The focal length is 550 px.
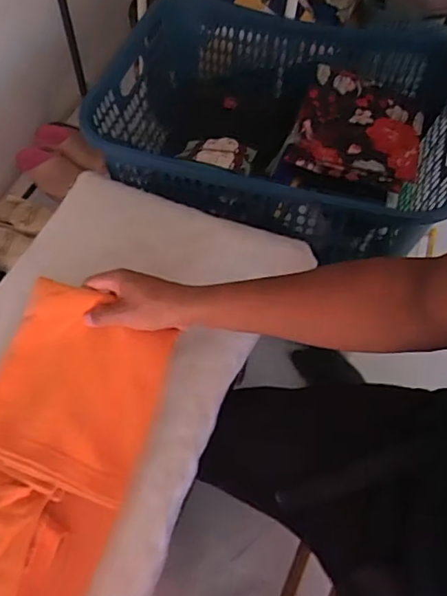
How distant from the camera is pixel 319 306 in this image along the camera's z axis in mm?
560

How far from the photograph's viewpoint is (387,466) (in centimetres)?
53.9

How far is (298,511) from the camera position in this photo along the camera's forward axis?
624mm

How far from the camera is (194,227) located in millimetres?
771

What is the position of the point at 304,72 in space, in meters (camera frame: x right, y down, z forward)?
(0.160, -0.444, 1.053)

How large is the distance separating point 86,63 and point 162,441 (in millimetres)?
1658

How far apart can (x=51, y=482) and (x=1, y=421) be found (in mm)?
93

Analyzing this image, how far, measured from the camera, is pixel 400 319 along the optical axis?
51.8 cm

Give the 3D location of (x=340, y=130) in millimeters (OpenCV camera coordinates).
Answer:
(197, -285, 919)

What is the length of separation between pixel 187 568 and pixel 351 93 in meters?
0.940

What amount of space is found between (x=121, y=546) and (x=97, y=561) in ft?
0.087

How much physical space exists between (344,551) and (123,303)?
1.075 ft

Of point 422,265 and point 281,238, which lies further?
point 281,238

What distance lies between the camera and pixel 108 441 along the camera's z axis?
605mm

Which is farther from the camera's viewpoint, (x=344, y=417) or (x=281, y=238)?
(x=281, y=238)

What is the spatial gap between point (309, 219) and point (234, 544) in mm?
685

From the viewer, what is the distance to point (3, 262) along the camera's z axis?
1227 millimetres

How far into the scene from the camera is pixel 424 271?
50.2 cm

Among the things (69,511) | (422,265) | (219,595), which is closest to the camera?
(422,265)

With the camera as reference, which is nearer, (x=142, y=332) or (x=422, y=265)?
(x=422, y=265)

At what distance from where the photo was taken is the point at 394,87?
97.5cm

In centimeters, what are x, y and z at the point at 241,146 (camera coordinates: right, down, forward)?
(3.4, -28.3, 100.6)

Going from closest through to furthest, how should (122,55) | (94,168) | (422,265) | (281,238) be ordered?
(422,265), (281,238), (122,55), (94,168)
